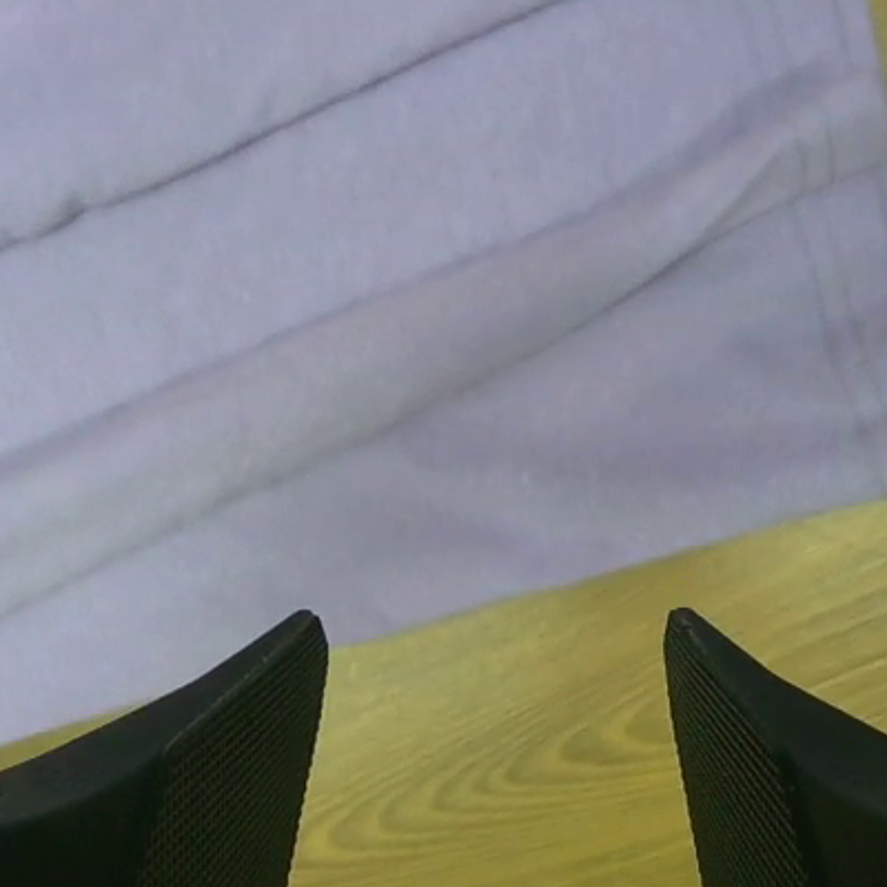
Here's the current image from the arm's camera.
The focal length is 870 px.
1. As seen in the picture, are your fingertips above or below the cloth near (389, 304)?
Below.
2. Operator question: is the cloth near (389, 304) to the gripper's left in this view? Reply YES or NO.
YES.
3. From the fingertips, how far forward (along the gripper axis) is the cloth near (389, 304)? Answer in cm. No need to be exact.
Approximately 11 centimetres.
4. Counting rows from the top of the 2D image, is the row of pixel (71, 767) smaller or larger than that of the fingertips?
Larger.
